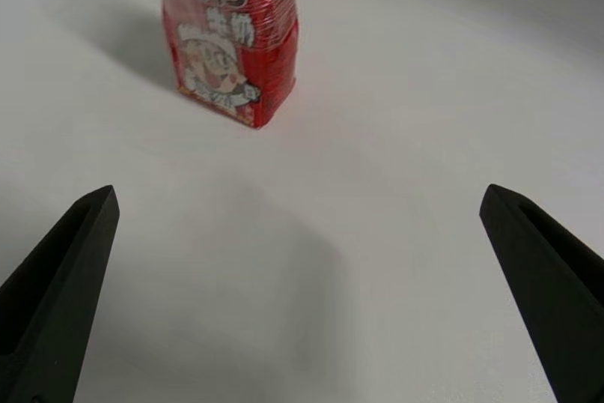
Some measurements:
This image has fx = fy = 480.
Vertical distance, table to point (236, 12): 0.064 meters
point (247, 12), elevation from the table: 0.064 meters
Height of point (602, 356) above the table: 0.106 meters
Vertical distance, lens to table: 0.189 meters
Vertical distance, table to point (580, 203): 0.000 meters
